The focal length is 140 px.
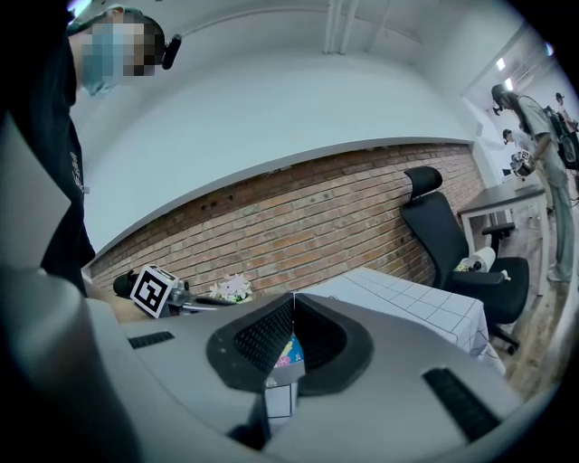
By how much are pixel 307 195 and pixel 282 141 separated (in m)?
0.33

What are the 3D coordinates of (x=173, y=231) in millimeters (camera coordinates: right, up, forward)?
(-799, -21, 756)

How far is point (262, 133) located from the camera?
67.3 cm

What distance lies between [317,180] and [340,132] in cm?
31.8

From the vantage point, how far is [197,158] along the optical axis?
0.66 meters

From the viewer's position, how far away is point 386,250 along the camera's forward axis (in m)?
0.73

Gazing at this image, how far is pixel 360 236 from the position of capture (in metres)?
0.74

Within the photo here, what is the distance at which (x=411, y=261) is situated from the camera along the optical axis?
71.8cm

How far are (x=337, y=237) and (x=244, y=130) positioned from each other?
32.39 inches

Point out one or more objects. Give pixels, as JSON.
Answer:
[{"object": "bandage box", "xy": [290, 352]}]

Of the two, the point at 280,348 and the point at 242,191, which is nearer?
the point at 280,348

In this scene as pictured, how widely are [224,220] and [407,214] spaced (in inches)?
41.94

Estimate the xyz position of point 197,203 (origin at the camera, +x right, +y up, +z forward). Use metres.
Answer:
(-0.605, 0.167, 0.774)

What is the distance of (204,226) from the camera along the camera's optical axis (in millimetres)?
757

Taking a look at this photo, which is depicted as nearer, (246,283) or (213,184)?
(246,283)

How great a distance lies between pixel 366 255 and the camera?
0.73 metres

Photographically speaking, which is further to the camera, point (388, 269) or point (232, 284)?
point (388, 269)

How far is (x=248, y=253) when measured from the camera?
736mm
